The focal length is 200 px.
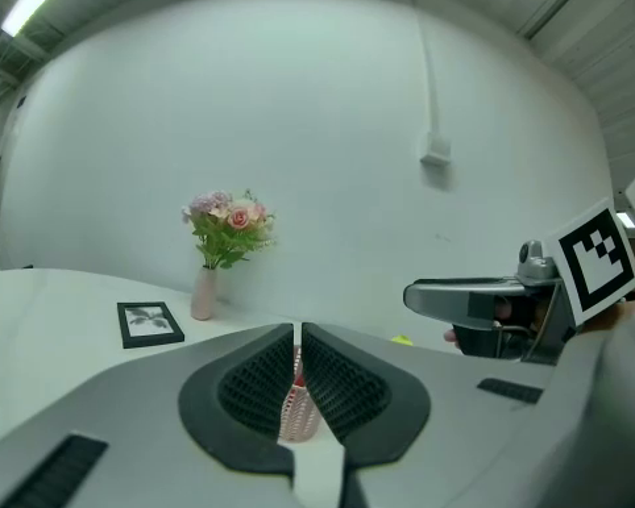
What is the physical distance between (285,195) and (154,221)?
0.455 m

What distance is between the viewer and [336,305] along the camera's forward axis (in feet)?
1.912

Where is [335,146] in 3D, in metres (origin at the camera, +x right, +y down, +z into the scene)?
(0.058, -0.320, 0.544)

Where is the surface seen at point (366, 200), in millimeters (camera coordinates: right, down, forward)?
(146, -154, 562)

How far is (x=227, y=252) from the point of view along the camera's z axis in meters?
0.423

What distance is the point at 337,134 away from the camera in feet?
1.776

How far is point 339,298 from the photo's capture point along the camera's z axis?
581 millimetres

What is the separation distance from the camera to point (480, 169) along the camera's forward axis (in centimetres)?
58.7

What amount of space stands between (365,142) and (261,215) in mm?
398

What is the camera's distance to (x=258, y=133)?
0.528 metres

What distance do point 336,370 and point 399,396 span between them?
0.117ft

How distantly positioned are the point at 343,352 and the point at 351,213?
0.513m

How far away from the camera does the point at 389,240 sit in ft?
1.891

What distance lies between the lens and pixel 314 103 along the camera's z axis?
529 mm

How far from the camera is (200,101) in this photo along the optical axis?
1.662ft

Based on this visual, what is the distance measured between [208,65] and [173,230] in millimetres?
660

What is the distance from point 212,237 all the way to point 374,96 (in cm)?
66.7

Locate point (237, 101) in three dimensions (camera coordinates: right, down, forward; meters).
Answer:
(-0.260, -0.505, 0.515)
